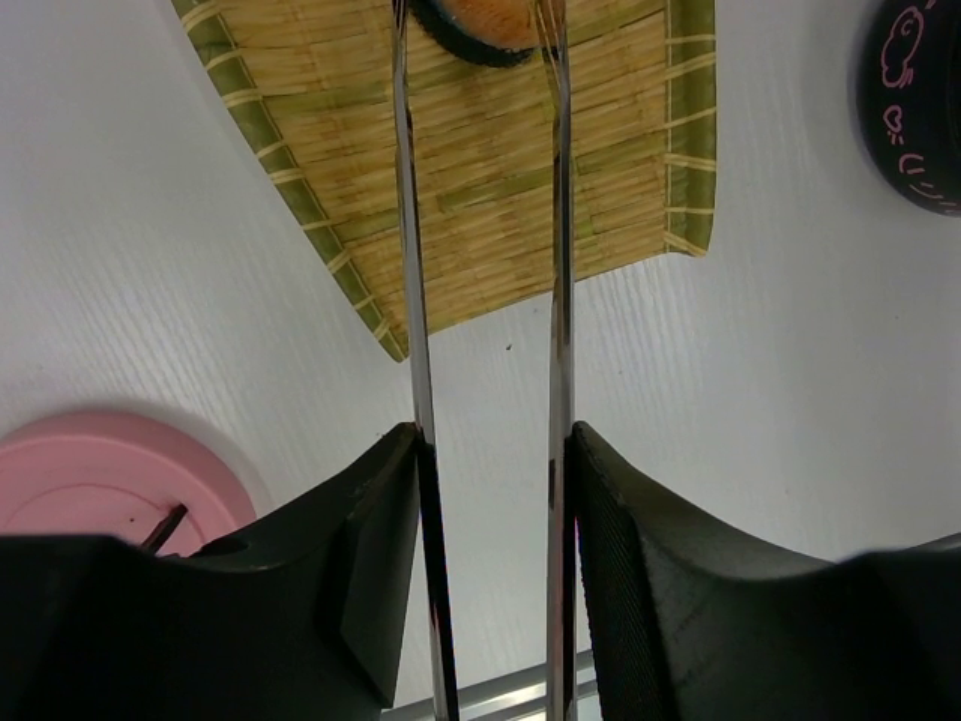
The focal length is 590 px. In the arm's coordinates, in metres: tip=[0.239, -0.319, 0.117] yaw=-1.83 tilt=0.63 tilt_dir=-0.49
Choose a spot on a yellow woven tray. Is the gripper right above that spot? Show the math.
Yellow woven tray: at (298, 68)
Where the gripper would land: (455, 345)
Offset right in the picture ≈ -0.051 m
Offset up in the picture ≈ 0.102 m
Picture right, in the arm's axes = (cos(yaw), sin(yaw)) = (cos(-1.83), sin(-1.83)) = (-0.256, -0.967)
Picture up, in the arm's axes = (-sin(yaw), cos(yaw)) = (0.967, -0.256)
Move = offset right × picture right + offset up × picture up = -0.051 × (-0.256, -0.967) + 0.102 × (0.967, -0.256) = (0.112, 0.023) m
Target = tip + move = (0.239, -0.319) + (0.112, 0.023) = (0.351, -0.296) m
Distance to move = √(0.112² + 0.023²) = 0.114 m
Lined up (within 0.02 m)? 0.114 ≥ 0.02, so no
